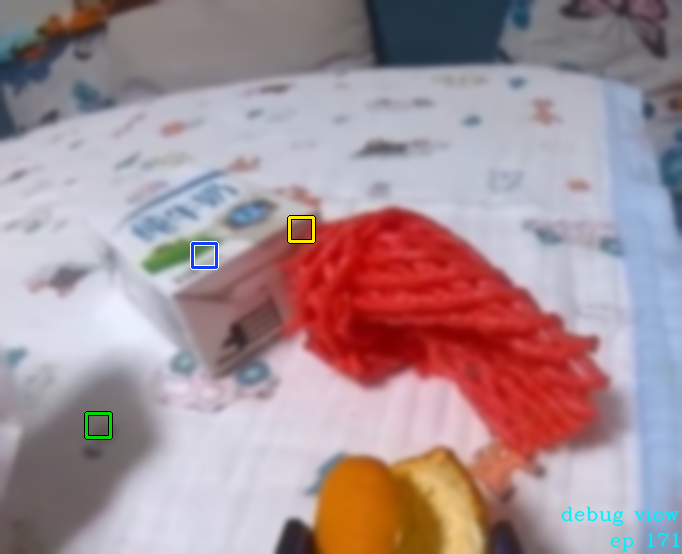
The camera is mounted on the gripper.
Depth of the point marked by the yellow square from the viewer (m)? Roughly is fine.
0.21
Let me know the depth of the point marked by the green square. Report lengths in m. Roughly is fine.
0.20
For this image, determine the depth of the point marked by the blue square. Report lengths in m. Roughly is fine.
0.19
